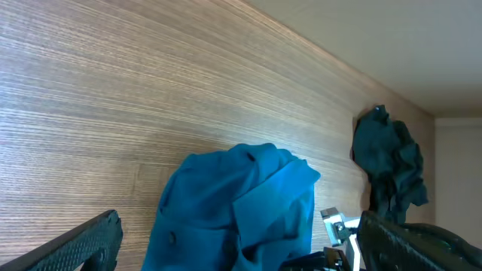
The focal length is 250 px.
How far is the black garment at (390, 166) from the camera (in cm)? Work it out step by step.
True size ≈ 25.3 cm
Opposite edges: (372, 110), (405, 212)
Apparent size = √((405 − 372)² + (212 − 110)²) = 107 px
Depth = focal length × true size / apparent size = 250 × 25.3 / 107 = 59.1 cm
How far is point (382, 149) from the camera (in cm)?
57.5
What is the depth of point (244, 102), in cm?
39.0
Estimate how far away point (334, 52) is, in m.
0.522
